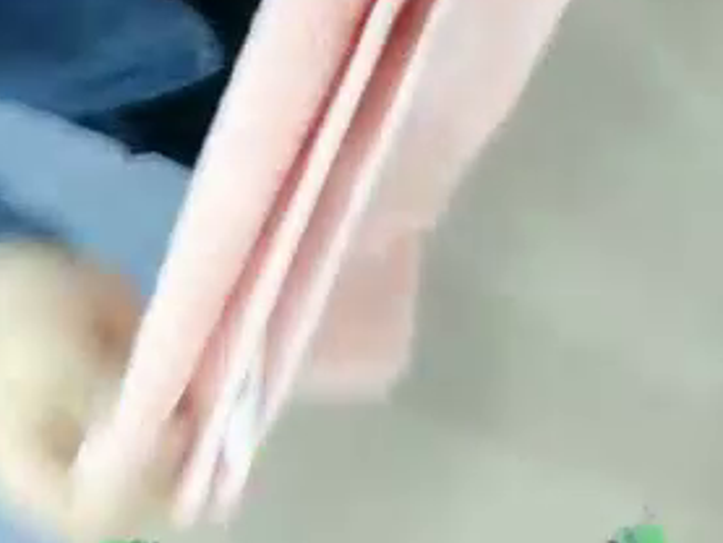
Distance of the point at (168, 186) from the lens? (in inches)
71.2

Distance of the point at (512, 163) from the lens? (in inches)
26.8

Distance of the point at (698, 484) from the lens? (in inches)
24.4

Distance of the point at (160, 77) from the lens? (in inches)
27.1

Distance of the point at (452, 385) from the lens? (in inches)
27.0

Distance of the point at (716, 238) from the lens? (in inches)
24.7

